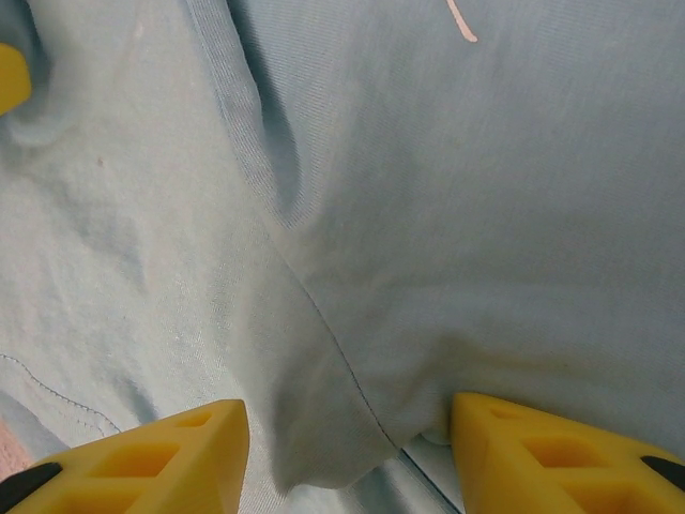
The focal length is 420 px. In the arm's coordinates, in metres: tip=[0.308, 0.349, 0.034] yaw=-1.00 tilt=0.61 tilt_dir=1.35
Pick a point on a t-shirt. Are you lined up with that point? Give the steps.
T-shirt: pixel (428, 246)
Going straight down, the gripper lands at: (359, 406)
Offset right in the picture ≈ 0.017 m
Offset up in the picture ≈ 0.038 m
Picture right, in the arm's axes = (cos(yaw), sin(yaw)) = (cos(-1.00), sin(-1.00)) = (0.540, -0.841)
Picture up, in the arm's axes = (-sin(yaw), cos(yaw)) = (0.841, 0.540)
Move = offset right · picture right + offset up · picture up = 0.017 · (0.540, -0.841) + 0.038 · (0.841, 0.540) = (0.041, 0.006) m
New position = tip + move = (0.308, 0.349) + (0.041, 0.006) = (0.349, 0.355) m
Distance to move = √(0.041² + 0.006²) = 0.041 m
Lined up (within 0.02 m)? 0.041 ≥ 0.02, so no
